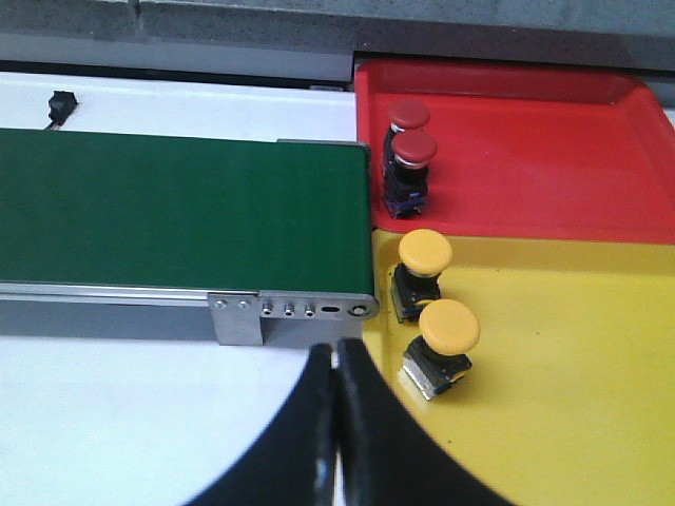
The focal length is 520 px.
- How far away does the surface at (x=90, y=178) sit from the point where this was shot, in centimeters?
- around 39.5 cm
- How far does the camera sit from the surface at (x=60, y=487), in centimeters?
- around 32.6 cm
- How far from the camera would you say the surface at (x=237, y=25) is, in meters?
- around 0.532 m
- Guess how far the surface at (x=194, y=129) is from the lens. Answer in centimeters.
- around 54.4 cm
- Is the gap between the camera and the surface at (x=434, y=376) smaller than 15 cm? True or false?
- false
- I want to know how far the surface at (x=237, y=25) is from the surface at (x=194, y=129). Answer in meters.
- around 0.114 m
